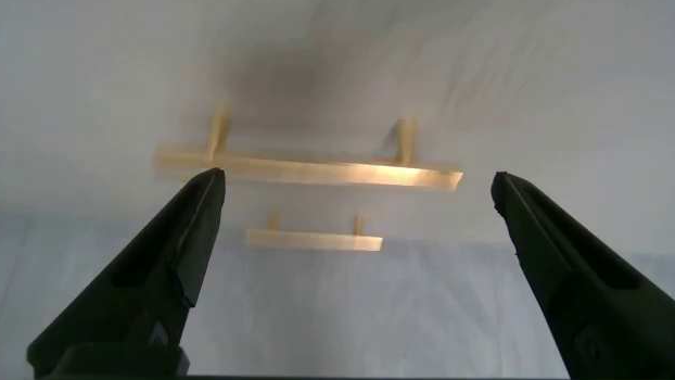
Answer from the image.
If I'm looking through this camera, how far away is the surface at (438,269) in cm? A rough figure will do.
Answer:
Around 57 cm
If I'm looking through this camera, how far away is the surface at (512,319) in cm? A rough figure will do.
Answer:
Around 55 cm
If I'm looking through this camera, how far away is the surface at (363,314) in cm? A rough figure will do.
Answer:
Around 55 cm
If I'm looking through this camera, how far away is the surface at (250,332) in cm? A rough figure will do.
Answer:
Around 54 cm
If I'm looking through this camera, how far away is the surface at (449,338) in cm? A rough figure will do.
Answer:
Around 54 cm
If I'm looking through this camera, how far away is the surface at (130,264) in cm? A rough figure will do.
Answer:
Around 8 cm
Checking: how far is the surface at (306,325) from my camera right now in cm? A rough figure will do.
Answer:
Around 54 cm
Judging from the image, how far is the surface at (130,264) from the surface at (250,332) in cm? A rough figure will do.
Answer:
Around 51 cm
